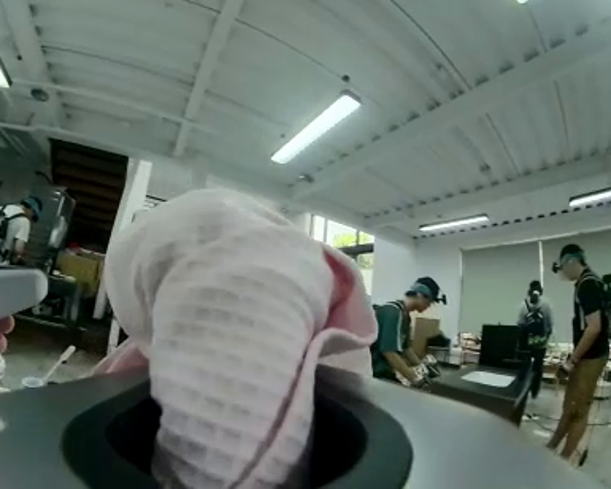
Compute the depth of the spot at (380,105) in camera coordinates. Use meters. 2.06
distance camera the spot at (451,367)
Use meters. 4.52
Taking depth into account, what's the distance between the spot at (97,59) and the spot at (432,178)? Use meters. 4.04
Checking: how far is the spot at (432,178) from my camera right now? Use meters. 3.19
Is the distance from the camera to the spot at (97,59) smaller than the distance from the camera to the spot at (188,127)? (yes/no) Yes
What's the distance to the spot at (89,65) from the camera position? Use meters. 1.28
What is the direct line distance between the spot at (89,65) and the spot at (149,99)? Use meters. 0.69
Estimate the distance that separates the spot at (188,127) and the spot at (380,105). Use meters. 1.91
